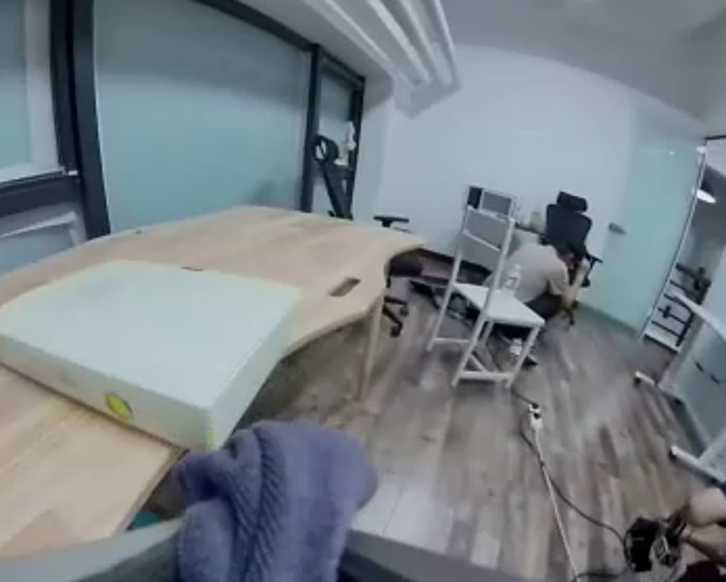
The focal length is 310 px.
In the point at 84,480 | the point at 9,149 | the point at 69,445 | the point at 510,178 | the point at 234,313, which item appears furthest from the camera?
the point at 510,178

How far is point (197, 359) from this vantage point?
0.755 feet

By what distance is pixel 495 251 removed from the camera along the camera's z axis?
5.006ft

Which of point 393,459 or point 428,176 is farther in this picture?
point 428,176

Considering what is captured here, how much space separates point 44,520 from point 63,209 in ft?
3.937

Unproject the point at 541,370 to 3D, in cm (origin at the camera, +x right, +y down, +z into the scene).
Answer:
(127.8, 49.6, 220.5)

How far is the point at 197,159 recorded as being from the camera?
1435 mm

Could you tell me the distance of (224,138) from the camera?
1.588 m

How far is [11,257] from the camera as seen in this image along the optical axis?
2.152ft

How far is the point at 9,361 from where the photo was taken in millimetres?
202

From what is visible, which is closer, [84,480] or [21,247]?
[84,480]

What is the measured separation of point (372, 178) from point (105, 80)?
2.534 metres

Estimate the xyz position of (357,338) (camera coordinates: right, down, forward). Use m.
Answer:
(-0.026, 0.293, 1.989)

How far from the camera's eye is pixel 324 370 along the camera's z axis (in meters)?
1.618

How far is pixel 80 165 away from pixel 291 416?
4.233ft

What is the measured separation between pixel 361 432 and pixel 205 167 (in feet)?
4.941

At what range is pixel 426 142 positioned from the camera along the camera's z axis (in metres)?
3.737
